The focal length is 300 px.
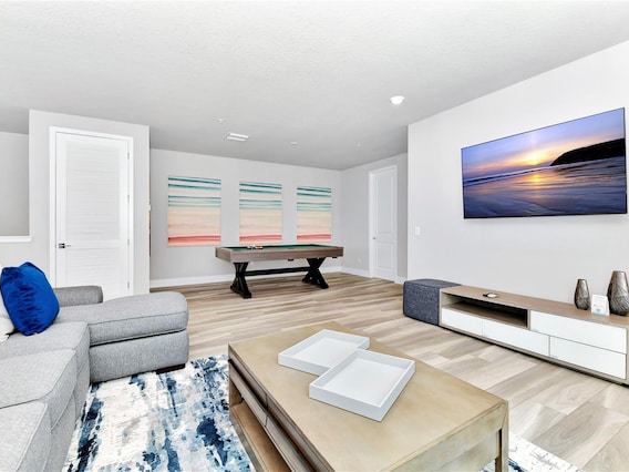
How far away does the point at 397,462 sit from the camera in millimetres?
850

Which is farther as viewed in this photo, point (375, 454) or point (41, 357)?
point (41, 357)

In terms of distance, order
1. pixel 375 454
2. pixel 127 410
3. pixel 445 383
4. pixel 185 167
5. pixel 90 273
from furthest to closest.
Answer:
pixel 185 167
pixel 90 273
pixel 127 410
pixel 445 383
pixel 375 454

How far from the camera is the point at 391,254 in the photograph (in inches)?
246

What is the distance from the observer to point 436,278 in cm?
389

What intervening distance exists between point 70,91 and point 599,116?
5.06 metres

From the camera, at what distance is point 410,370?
1.30 meters

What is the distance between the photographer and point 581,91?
2535 mm

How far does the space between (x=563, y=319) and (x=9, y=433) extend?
3.20 meters

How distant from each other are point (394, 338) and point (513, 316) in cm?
117

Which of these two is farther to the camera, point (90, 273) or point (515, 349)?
point (90, 273)

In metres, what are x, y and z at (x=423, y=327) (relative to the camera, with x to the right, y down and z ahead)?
(1.21, 1.01, 3.30)

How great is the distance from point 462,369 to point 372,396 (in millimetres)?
1526

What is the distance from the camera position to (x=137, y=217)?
4.38m

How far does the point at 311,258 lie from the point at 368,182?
7.88 feet

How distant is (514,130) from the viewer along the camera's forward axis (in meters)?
3.03

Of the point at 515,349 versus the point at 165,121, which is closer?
the point at 515,349

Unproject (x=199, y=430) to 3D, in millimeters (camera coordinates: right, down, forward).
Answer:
(-608, 1039, 1655)

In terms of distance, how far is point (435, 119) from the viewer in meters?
3.85

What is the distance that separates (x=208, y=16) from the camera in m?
2.12

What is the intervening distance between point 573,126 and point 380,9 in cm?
198

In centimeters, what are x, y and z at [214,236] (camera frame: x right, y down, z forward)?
(-203, 1, 632)

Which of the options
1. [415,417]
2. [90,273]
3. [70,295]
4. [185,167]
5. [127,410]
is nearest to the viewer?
[415,417]
